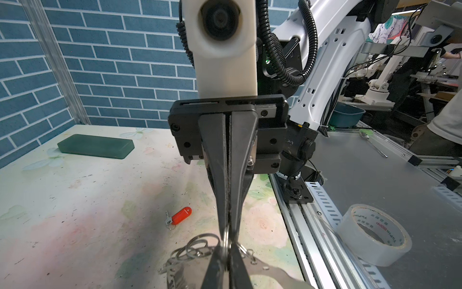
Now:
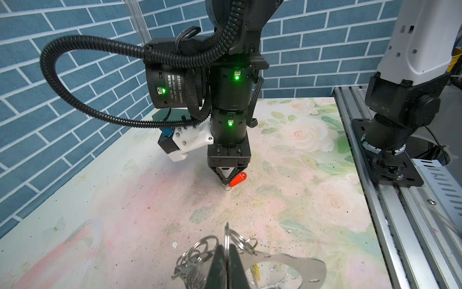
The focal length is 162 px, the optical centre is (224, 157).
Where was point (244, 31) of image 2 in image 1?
moved
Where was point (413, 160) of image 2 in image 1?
[305, 183]
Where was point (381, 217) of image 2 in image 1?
[293, 230]
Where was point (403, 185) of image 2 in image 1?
[303, 202]
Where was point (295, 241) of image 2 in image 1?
hidden
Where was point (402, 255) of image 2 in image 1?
[309, 259]
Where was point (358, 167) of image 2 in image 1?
[275, 192]
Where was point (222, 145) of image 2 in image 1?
moved
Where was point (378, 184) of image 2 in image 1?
[289, 203]
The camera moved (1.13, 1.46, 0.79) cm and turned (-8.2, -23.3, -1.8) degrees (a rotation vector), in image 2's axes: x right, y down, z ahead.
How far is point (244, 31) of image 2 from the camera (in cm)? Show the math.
Same point in image 1: it moved, so can't triangulate
Estimated depth ≈ 14.3 cm
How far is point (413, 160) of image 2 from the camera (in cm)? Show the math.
Same point in image 1: (305, 183)
Lens distortion: small
Corrected for the turn = (305, 183) rotated by (8.2, 23.3, 1.8) degrees = (412, 169)
Parallax in y = 169 - 160 = 9 px, too small to triangulate
Estimated depth ≈ 31.2 cm
